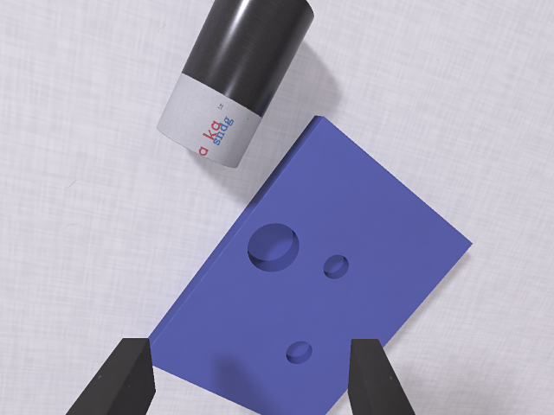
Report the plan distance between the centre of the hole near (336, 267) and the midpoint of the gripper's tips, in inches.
1.8
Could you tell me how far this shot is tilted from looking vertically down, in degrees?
20
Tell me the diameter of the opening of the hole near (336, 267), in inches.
0.5
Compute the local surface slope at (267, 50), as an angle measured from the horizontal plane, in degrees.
20
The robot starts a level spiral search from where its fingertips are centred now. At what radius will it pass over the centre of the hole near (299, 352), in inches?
1.7
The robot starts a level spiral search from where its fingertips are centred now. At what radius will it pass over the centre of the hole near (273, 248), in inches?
1.1
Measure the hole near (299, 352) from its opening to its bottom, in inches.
0.2
